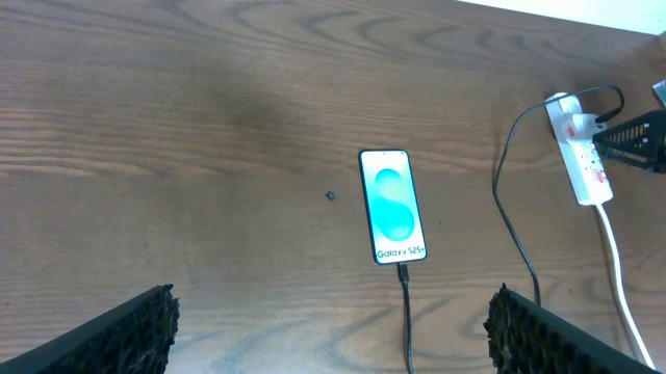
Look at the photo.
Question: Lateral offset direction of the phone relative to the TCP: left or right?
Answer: For the phone, it's right.

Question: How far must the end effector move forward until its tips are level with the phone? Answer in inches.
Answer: Roughly 13.8 inches.

